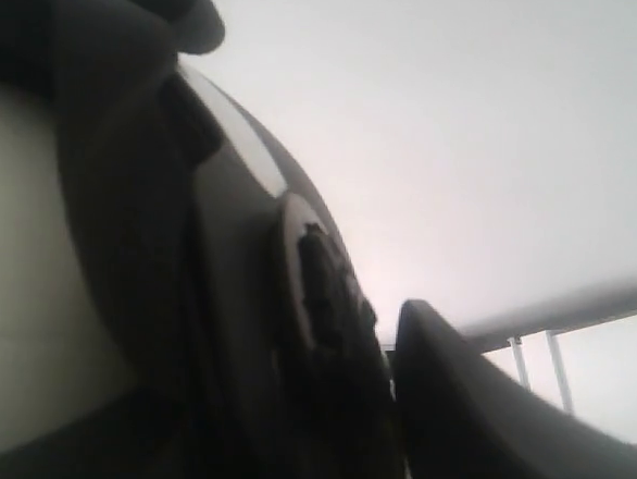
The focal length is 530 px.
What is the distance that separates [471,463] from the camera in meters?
0.070

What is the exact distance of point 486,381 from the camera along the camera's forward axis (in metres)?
0.083

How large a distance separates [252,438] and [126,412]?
0.017m

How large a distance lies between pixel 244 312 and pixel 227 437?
1.7 cm

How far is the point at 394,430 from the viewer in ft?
0.333

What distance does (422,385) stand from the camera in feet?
0.319

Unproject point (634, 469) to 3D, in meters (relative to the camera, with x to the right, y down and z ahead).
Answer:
(0.033, 0.024, 0.057)

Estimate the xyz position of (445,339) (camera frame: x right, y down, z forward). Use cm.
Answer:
(2.3, 1.8, 9.7)

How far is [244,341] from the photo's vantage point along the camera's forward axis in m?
0.078

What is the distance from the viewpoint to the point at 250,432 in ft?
0.248

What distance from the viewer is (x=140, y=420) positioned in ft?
0.227

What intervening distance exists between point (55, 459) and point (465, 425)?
0.049 m

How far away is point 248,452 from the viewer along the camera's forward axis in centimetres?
7.6

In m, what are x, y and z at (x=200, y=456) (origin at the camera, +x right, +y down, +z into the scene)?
(-0.015, 0.028, 0.072)

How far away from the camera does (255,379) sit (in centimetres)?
7.7

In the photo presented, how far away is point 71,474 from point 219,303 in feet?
0.094

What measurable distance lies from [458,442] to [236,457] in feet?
0.101
